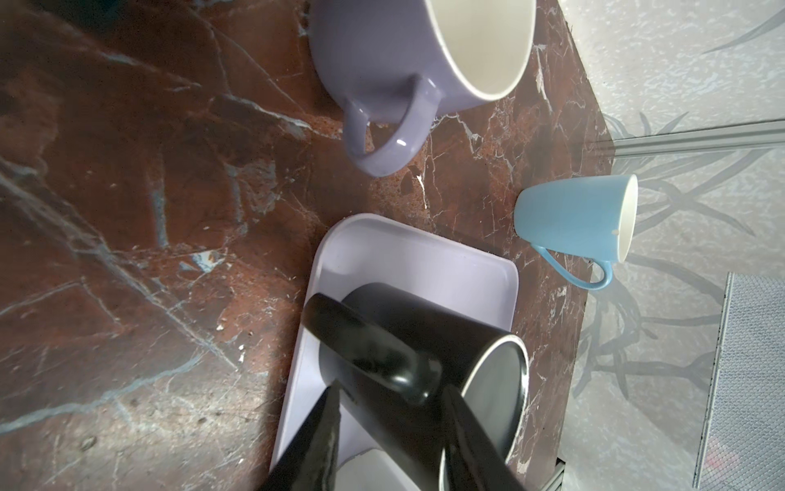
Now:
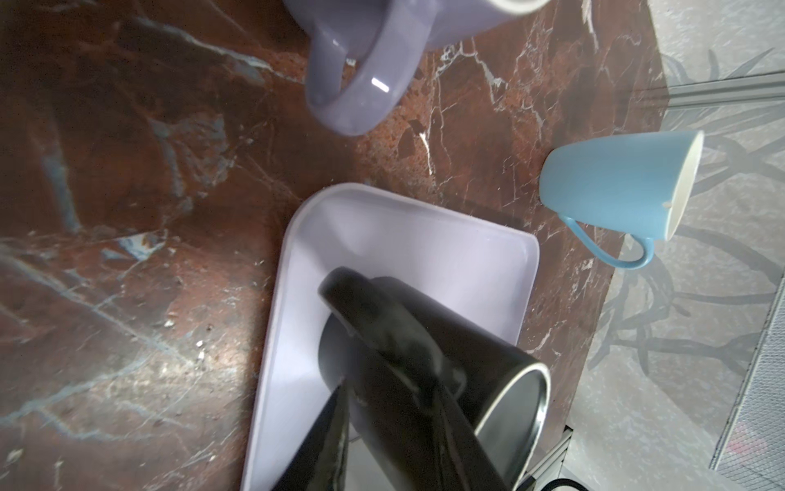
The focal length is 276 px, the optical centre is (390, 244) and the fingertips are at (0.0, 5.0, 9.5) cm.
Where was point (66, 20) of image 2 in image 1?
[181, 97]
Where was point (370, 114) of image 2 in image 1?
[394, 164]
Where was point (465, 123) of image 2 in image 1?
[451, 168]
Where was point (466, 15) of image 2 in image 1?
[459, 99]
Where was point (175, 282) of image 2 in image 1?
[228, 292]
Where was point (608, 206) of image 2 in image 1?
[569, 233]
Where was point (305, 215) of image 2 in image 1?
[330, 239]
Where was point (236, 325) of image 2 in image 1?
[270, 332]
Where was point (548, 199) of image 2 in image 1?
[522, 231]
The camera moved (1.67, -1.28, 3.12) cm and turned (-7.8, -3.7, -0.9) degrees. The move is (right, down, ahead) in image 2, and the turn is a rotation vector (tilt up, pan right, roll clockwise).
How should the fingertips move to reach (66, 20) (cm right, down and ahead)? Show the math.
Match in image 1: (181, 97)
Lens distortion: small
With the camera's turn undone = (181, 97) rotated by (7.8, 3.7, 0.9) degrees = (194, 50)
Shift in x = 194 − 66 = 128 px
Pixels from centre = 194 − 390 = -196 px
Depth = (focal length × move right − pixels from centre × move ahead) / shift = (276 × 1.67 − (-196) × 3.12) / 128 = (460.92 − (-611.52)) / 128 = 1072.44 / 128 = 8.4 cm
Right of the camera ≈ -9.9 cm
Down from the camera ≈ -6.4 cm
From the fingertips = (right, down, depth) − fingertips = (-9.9, -6.4, 8.4) − (0.0, 5.0, 9.5) = (-9.9, -11.4, -1.1) cm
Between the fingers? no
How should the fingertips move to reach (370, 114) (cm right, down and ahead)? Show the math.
Match in image 1: (394, 164)
Lens distortion: small
With the camera's turn undone = (394, 164) rotated by (7.8, 3.7, 0.9) degrees = (414, 121)
Shift in x = 414 − 370 = 44 px
Pixels from centre = 414 − 390 = 24 px
Depth = (focal length × move right − pixels from centre × move ahead) / shift = (276 × 1.67 − 24 × 3.12) / 44 = (460.92 − 74.88) / 44 = 386.04 / 44 = 8.8 cm
Right of the camera ≈ -0.7 cm
Down from the camera ≈ -3.9 cm
From the fingertips = (right, down, depth) − fingertips = (-0.7, -3.9, 8.8) − (0.0, 5.0, 9.5) = (-0.7, -8.9, -0.7) cm
Between the fingers? no
